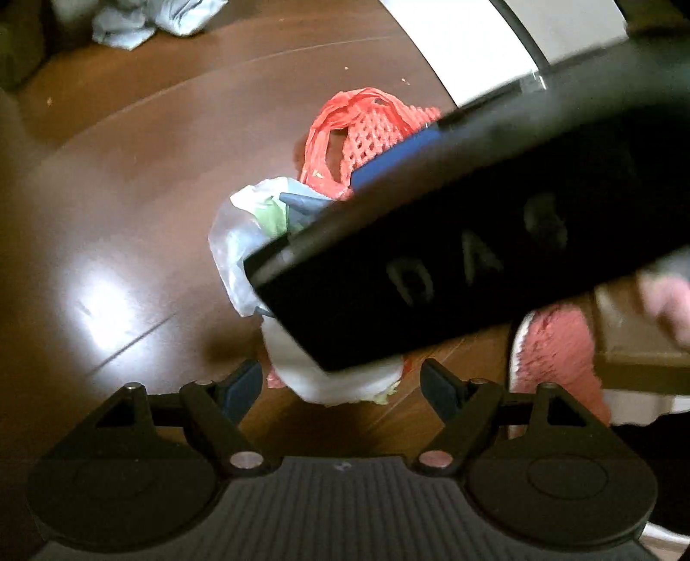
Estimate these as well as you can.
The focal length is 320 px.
Operator: If you stretched a string from the spot at pixel (205,414) straight to the spot at pixel (122,468), how long would it be in millimetres? Digits only.
Robot: 32
Operator: How far would I have to move to get from the spot at pixel (179,92) to the spot at pixel (335,443) in a straight line in millimetres? Digits only.
Robot: 256
Operator: How far is the spot at pixel (221,181) from where the picture was taken in millimetres? Digits only.
Robot: 180
